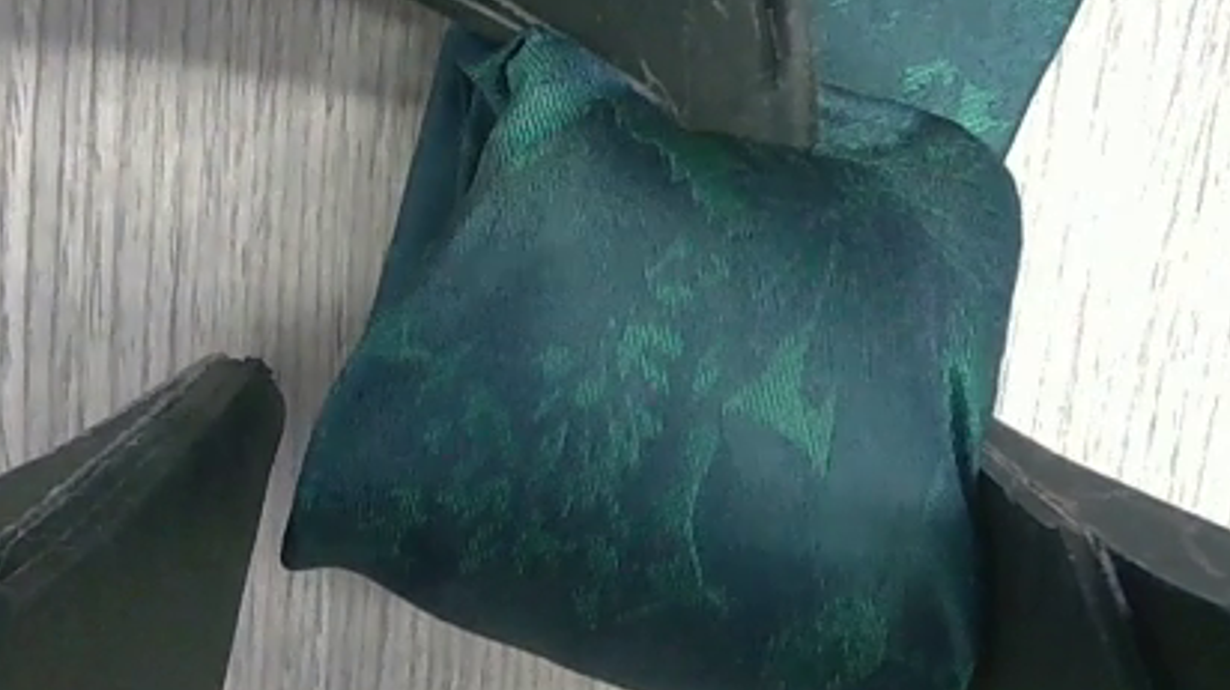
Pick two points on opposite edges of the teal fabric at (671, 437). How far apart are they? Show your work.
Real size ≈ 5.4 cm
Edge pixels: (608, 680), (749, 146)
Size in the image = √((749 - 608)² + (680 - 146)²) = 552 px
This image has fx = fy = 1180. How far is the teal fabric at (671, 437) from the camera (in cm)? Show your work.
Distance from the camera = focal length × real size / size in the image = 1180 × 5.4 / 552 = 11.5 cm
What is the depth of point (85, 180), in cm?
15.0
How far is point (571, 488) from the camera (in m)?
0.104
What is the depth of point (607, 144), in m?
0.117
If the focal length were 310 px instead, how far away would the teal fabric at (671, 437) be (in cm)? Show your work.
Distance from the camera = focal length × real size / size in the image = 310 × 5.4 / 552 = 3.0 cm
